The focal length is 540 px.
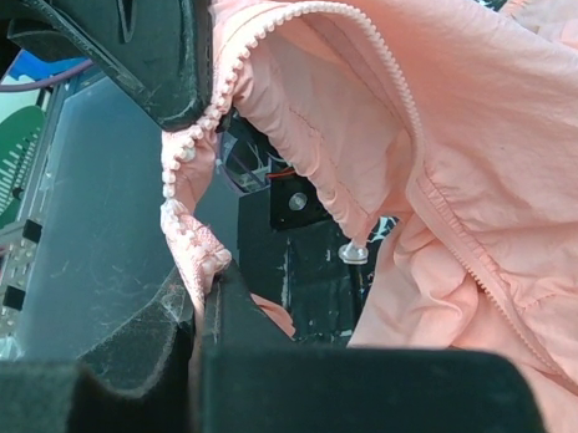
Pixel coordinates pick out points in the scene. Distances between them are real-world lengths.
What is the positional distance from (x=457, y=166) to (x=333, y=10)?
133 millimetres

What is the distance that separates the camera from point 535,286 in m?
0.34

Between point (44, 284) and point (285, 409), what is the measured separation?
2.568ft

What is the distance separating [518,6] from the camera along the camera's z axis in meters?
0.50

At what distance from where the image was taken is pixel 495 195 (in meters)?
0.28

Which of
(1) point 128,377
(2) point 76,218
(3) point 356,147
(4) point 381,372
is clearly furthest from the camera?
(2) point 76,218

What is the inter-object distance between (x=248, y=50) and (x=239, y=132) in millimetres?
389

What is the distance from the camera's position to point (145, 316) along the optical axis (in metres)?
0.10

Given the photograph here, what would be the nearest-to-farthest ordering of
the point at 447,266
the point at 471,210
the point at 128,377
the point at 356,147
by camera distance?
the point at 128,377 < the point at 356,147 < the point at 471,210 < the point at 447,266

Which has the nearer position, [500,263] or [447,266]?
[500,263]

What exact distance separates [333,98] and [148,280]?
472mm

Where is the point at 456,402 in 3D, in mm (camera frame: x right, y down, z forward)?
(10, 11, 33)

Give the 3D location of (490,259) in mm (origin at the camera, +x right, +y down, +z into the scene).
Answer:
(119, 26, 337)

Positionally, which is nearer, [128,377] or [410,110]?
[128,377]

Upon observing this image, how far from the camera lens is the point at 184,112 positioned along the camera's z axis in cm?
13.0

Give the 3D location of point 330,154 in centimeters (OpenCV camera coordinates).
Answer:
(1.5, -2.4, 21.0)

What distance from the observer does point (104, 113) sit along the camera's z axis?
33.39 inches

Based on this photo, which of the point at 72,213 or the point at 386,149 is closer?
the point at 386,149

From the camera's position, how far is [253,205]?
578 millimetres

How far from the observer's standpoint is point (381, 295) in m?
0.42

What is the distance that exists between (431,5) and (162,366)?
0.15m

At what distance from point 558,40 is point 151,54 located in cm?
40.9

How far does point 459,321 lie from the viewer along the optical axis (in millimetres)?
369
